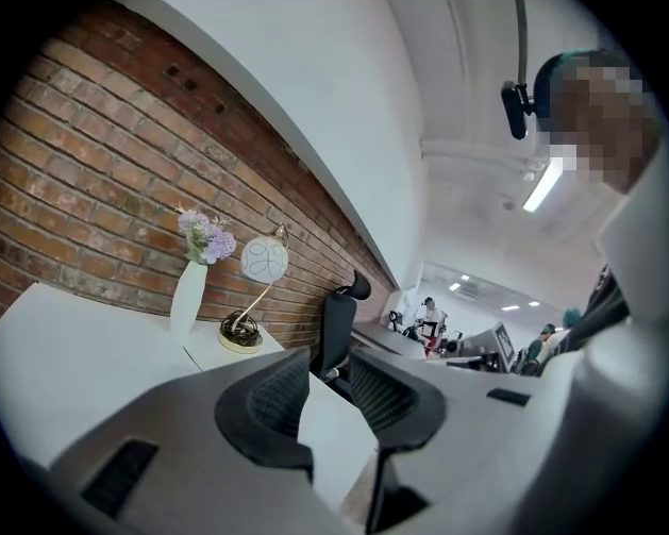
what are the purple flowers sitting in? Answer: The purple flowers are in a white vase.
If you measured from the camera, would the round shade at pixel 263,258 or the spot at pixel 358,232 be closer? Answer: the round shade at pixel 263,258
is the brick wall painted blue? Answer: No, it's reddish-brown.
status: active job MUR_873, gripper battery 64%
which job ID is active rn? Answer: The active job is MUR_873.
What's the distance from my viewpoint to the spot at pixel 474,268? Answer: 2366mm
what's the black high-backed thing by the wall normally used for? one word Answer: Sitting
